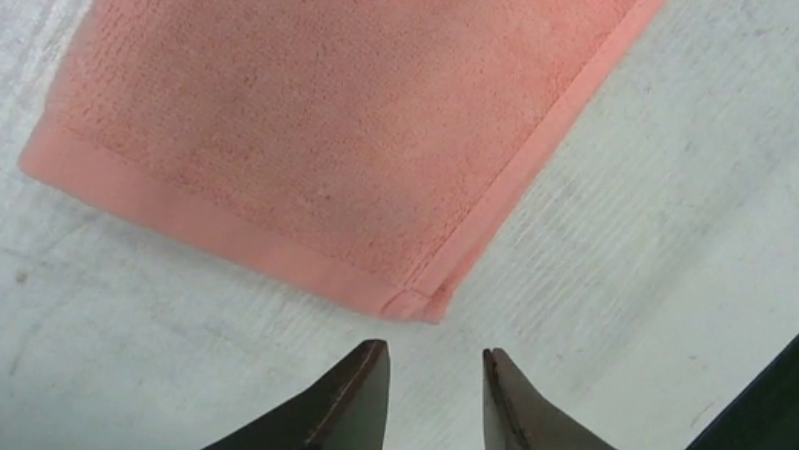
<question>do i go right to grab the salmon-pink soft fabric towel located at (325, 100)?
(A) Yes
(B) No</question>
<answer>B</answer>
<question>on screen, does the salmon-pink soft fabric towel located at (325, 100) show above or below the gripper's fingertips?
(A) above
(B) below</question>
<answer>A</answer>
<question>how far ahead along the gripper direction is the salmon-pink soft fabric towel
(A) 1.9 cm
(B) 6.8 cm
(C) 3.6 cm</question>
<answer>B</answer>
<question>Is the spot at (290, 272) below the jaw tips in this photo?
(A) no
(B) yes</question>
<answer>A</answer>
